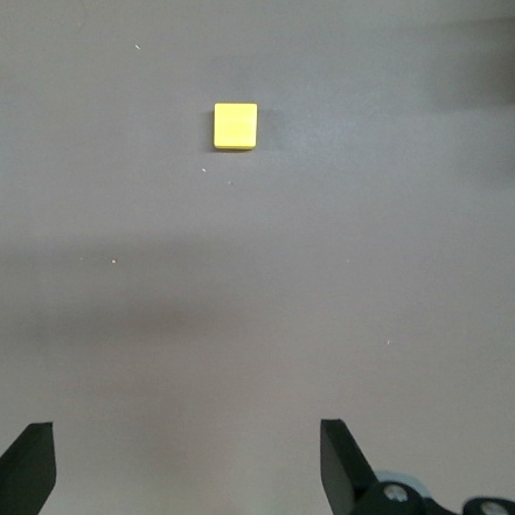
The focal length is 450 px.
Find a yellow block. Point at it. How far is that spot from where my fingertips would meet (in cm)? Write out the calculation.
Where the fingertips would meet: pixel (188, 429), depth: about 16.4 cm
Yellow block: pixel (234, 117), depth: about 52.8 cm
Ahead = object depth - fingertip depth = 52.8 - 16.4 = 36.4 cm
Right of the fingertips: about 3.0 cm
Down from the fingertips: about -23.2 cm
Straight-line distance = sqrt(ahead^2 + right^2 + down^2) = sqrt(36.4^2 + 3.0^2 + (-23.2)^2) = 43.3 cm
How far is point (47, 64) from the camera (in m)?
0.571
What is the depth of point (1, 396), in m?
0.660
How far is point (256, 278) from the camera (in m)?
0.614
